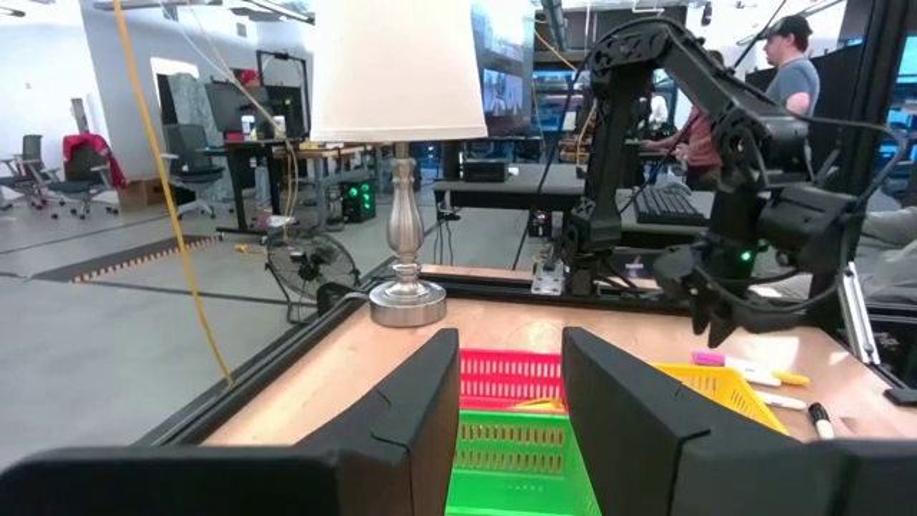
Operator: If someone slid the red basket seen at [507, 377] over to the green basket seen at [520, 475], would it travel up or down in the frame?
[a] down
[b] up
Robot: a
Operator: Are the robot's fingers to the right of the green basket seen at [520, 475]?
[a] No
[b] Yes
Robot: a
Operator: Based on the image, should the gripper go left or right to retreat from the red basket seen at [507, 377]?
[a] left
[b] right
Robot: a
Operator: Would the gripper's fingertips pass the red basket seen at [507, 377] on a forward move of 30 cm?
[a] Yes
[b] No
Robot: b
